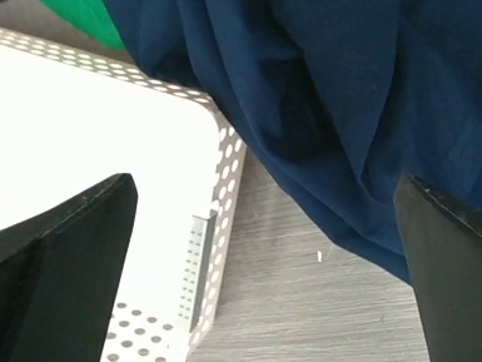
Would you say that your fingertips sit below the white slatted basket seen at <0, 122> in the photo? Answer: yes
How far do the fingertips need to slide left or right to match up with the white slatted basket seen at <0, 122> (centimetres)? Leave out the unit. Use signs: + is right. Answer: -23.6
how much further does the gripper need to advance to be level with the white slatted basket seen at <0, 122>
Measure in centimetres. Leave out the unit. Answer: 19.8
